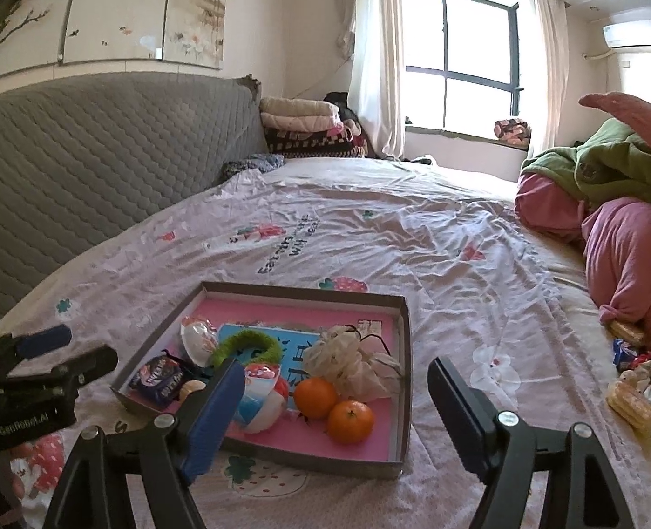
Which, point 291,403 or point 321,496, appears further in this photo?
point 291,403

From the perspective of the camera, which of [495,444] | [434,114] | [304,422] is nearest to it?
[495,444]

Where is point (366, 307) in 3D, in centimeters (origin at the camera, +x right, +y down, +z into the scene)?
(5.4, 5.7, 37.1)

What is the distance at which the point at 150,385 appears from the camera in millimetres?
237

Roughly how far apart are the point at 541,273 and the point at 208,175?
1.290m

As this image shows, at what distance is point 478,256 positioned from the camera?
0.499 meters

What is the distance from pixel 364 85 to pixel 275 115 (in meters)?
1.014

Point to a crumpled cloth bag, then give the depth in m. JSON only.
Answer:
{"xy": [350, 362], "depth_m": 0.240}

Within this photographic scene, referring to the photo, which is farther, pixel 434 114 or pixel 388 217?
pixel 434 114

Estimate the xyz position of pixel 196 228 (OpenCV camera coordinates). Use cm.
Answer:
(-32.0, -9.2, 65.6)

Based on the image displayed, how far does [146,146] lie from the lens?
82.9 cm

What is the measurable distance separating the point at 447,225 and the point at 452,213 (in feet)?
0.344

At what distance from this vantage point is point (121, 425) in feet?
0.706

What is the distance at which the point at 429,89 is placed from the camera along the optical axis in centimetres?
268.3

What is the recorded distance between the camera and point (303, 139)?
176.0 cm

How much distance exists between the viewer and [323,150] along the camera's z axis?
70.50 inches

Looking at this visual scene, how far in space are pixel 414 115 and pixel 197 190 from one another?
8.588 feet

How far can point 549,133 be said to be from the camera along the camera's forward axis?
72.72 inches
